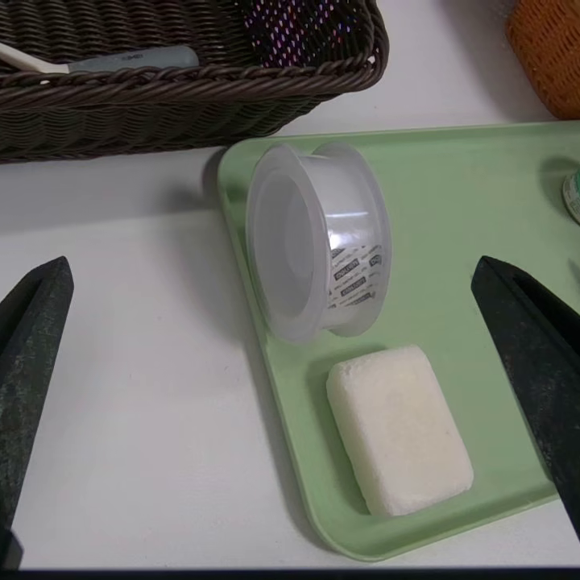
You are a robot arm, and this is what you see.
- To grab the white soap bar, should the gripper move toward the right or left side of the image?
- right
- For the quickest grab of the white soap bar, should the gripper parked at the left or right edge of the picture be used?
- right
